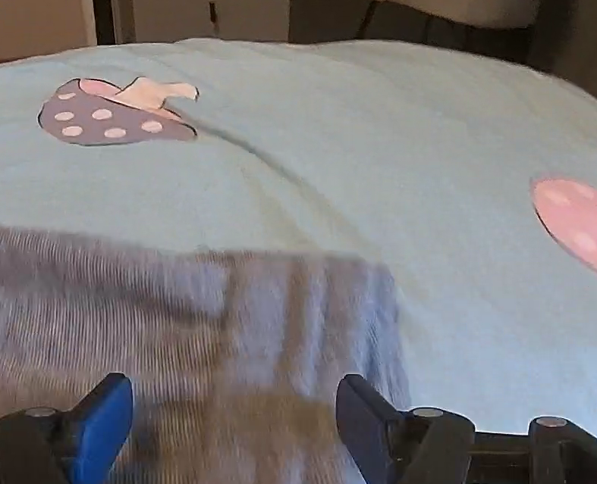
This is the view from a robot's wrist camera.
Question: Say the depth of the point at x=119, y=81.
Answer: approx. 0.50 m

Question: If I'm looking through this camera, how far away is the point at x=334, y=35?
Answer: approx. 1.54 m

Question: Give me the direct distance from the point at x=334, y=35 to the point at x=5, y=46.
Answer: approx. 1.10 m

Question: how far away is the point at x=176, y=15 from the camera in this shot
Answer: approx. 1.34 m

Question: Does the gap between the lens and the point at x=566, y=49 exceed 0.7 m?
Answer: yes

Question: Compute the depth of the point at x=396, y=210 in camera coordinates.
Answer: approx. 0.38 m

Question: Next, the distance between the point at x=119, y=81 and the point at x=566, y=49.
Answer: approx. 1.36 m

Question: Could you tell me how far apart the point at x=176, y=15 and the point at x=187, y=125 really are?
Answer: approx. 1.03 m

